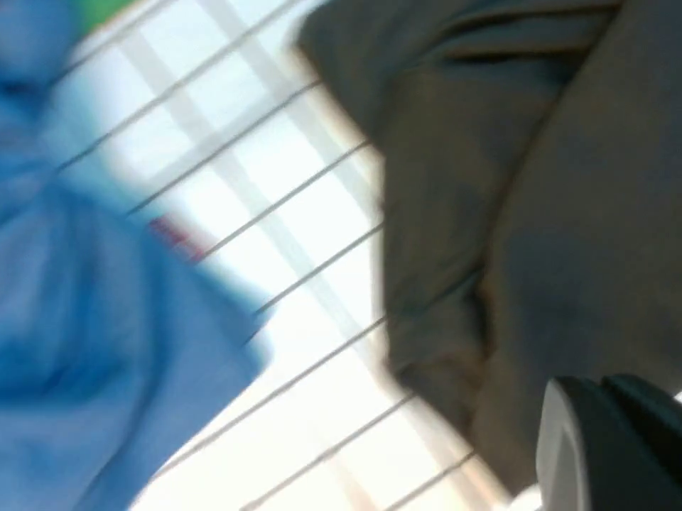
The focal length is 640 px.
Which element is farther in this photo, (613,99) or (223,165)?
(223,165)

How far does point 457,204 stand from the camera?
313mm

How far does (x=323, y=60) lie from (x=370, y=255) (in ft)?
0.328

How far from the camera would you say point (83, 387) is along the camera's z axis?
0.297 meters

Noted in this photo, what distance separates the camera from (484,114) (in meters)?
0.299

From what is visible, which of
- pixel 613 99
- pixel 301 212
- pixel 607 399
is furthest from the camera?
pixel 301 212

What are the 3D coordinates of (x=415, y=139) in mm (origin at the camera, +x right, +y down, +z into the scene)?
(36, -56, 312)

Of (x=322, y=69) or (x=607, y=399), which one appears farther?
(x=322, y=69)

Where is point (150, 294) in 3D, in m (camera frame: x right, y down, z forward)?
(-0.094, 0.019, 0.316)

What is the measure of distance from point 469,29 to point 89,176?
0.206m

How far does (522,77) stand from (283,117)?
12.1cm

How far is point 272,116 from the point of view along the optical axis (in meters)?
0.337

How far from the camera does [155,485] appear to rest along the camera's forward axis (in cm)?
33.2

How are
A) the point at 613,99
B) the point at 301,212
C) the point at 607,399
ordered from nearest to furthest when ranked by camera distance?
the point at 607,399, the point at 613,99, the point at 301,212

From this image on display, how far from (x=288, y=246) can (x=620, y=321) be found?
0.531ft

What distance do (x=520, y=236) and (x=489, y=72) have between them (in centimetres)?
7.8

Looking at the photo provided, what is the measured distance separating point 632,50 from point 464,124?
75 millimetres

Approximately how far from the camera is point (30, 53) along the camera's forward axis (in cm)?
31.2

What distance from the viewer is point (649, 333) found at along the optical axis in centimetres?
28.1

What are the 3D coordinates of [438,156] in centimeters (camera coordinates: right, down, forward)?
(4.7, -4.8, 31.2)

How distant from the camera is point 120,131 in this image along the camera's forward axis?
343mm

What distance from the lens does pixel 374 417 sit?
325 mm
